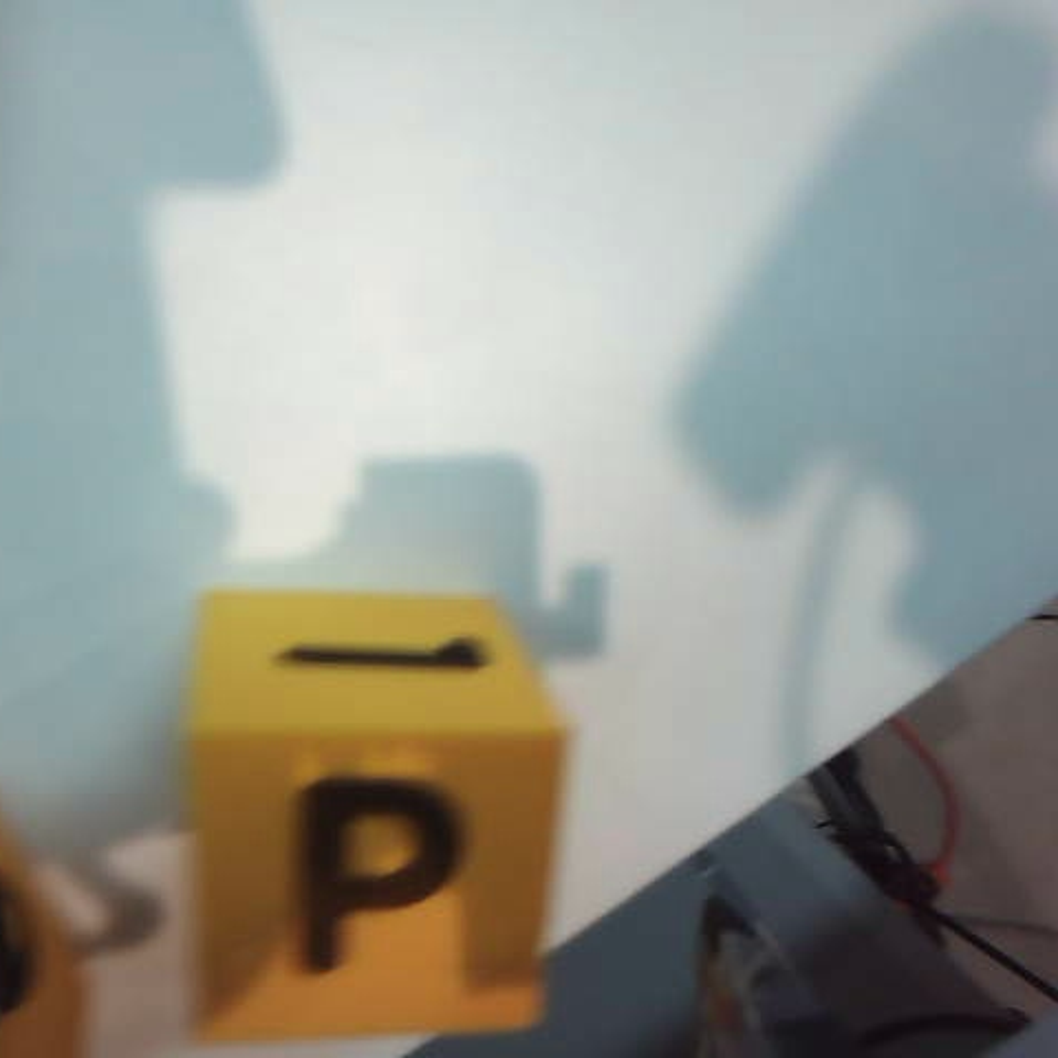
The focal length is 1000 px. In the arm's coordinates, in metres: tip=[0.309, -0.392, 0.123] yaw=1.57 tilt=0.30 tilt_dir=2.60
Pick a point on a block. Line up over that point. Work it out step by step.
Block: at (373, 737)
Where the gripper would land: (330, 757)
Gap right in the picture ≈ 0.005 m
Gap up in the picture ≈ 0.003 m
Picture right, in the arm's axes = (cos(yaw), sin(yaw)) = (cos(1.57), sin(1.57)) = (0.001, 1.000)
Picture up, in the arm's axes = (-sin(yaw), cos(yaw)) = (-1.000, 0.001)
Move = gap right · picture right + gap up · picture up = 0.005 · (0.001, 1.000) + 0.003 · (-1.000, 0.001) = (-0.003, 0.005) m
New position = tip + move = (0.309, -0.392) + (-0.003, 0.005) = (0.306, -0.387) m
Distance to move = √((-0.003)² + 0.005²) = 0.006 m
Lined up already (within 0.02 m)? 0.006 < 0.02, so yes
